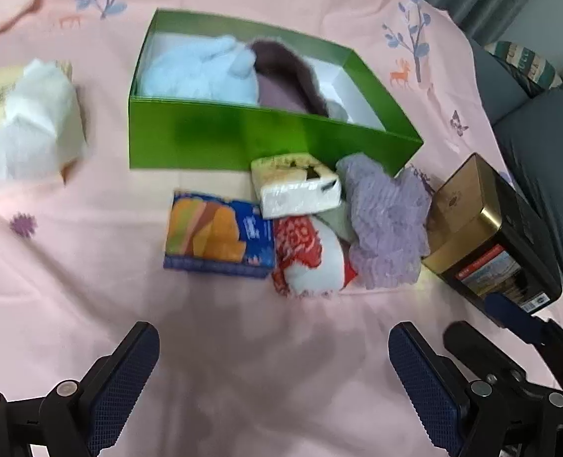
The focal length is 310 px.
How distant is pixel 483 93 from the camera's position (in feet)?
2.354

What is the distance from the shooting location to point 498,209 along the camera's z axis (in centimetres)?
22.3

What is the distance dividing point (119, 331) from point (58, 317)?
0.135 ft

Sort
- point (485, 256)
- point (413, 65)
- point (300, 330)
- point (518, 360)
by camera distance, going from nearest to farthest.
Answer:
point (300, 330) < point (485, 256) < point (518, 360) < point (413, 65)

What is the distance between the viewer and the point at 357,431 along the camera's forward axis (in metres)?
0.166

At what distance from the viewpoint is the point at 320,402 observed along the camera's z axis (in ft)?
0.562

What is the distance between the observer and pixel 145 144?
0.671 feet

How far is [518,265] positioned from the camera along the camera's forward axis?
0.713 feet

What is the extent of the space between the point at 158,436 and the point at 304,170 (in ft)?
0.615

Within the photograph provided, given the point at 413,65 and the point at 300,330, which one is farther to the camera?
the point at 413,65

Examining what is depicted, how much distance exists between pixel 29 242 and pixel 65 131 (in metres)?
0.083

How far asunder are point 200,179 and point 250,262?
0.094 metres

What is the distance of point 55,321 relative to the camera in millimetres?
140

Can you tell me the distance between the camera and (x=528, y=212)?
25.9 cm

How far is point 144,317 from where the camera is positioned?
0.544ft

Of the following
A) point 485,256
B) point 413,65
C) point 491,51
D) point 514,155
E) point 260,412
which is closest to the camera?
point 260,412

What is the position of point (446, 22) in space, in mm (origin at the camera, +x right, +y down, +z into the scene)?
(411, -516, 552)

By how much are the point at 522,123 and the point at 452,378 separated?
960 mm

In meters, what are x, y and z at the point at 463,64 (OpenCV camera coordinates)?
(0.442, -0.401, 0.566)

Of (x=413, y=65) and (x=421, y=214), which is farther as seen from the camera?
(x=413, y=65)

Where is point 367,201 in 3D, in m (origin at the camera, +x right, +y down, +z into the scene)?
(0.058, -0.018, 0.199)

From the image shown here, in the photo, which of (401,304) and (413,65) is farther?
(413,65)

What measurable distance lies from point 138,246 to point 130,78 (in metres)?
0.213
